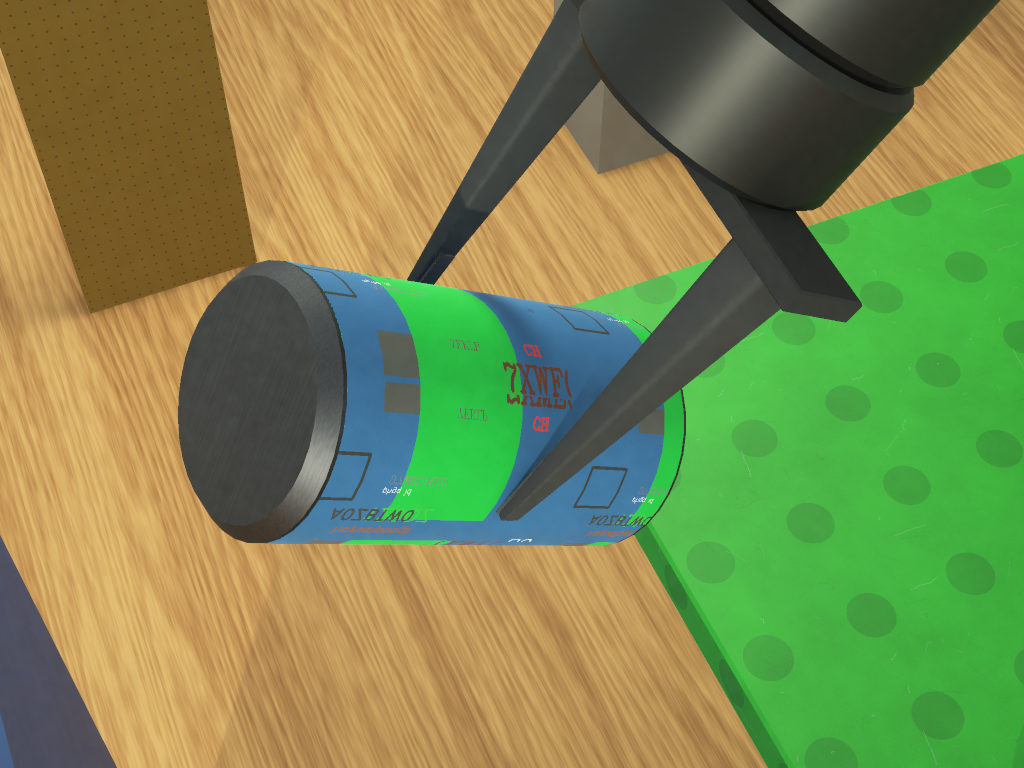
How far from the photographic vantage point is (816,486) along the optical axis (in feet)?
2.63

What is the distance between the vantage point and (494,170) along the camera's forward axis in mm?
374

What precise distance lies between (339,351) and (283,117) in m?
1.70

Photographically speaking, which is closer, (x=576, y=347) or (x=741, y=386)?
(x=576, y=347)

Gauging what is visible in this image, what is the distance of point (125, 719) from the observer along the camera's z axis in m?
1.46

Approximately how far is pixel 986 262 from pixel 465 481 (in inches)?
24.72

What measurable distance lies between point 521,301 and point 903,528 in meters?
0.45

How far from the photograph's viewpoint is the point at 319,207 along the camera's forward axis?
187.5 cm

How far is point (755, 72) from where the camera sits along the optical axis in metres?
0.29

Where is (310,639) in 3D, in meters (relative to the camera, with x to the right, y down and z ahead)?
(-0.202, 0.257, 1.509)

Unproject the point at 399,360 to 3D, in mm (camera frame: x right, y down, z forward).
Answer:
(-25, -5, 338)

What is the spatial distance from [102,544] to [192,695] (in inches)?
8.18

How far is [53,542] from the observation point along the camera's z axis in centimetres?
157.6

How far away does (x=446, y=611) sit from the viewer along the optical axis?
1.53 m

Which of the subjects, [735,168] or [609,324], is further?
[609,324]

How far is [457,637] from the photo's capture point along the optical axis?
1511 mm

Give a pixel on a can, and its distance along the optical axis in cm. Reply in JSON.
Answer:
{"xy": [408, 414], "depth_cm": 33.7}

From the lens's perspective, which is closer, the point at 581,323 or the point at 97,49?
the point at 581,323
